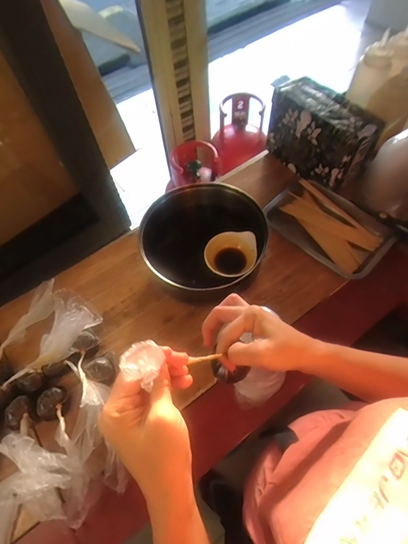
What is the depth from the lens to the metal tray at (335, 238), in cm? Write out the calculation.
Opposite edges: (280, 193), (378, 262)
Physical size parallel to the image plane ≈ 27.3 cm
Apparent size = √((378 - 280)² + (262 - 193)²) = 120 px
Focal length ≈ 310 px
Depth = focal length × physical size / apparent size = 310 × 27.3 / 120 = 70.5 cm
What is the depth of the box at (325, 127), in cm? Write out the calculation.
Opposite edges: (271, 106), (372, 154)
Physical size parallel to the image plane ≈ 27.5 cm
Apparent size = √((372 - 271)² + (154 - 106)²) = 112 px
Depth = focal length × physical size / apparent size = 310 × 27.5 / 112 = 76.1 cm
